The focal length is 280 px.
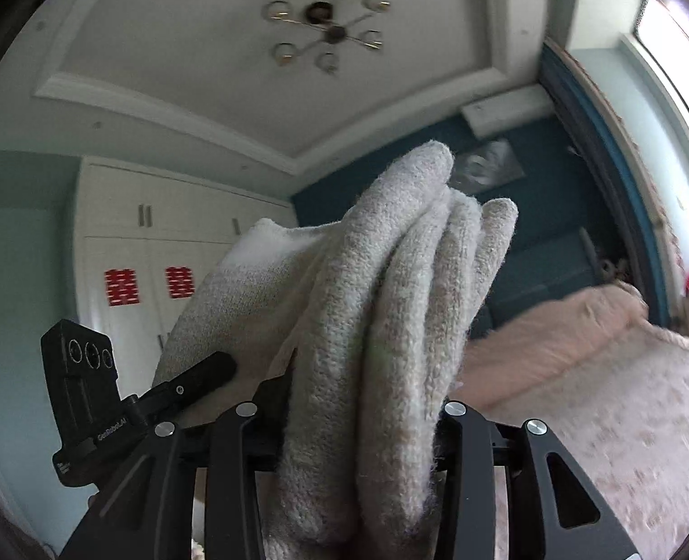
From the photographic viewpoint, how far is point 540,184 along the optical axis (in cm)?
166.9

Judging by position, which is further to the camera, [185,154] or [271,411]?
[185,154]

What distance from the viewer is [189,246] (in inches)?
58.33

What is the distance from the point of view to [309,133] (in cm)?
198.1

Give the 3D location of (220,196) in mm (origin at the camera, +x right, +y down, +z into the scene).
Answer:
(-919, -626, 1860)

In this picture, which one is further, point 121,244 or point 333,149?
point 333,149

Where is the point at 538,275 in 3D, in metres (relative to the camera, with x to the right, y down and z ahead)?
(1.401, -0.044, 1.661)

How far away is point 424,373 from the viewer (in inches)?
2.97

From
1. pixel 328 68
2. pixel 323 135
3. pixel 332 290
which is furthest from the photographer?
pixel 323 135

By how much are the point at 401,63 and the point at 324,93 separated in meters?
0.60

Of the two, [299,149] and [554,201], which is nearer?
[554,201]

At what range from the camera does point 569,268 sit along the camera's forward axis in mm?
1545

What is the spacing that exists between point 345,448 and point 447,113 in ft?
8.60

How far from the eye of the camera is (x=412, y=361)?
2.91 inches

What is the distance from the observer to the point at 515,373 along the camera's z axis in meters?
1.02

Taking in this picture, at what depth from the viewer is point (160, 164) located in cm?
144.3

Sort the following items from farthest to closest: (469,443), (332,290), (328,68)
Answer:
(328,68) > (332,290) > (469,443)

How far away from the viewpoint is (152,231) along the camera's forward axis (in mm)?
1274

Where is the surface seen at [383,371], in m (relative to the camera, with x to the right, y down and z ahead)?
(0.011, 0.025, 0.073)

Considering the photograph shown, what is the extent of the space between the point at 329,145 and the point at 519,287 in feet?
6.15

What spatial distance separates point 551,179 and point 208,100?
2.46 m

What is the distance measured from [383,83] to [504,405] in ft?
6.98

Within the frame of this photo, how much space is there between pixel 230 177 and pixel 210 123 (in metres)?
0.54
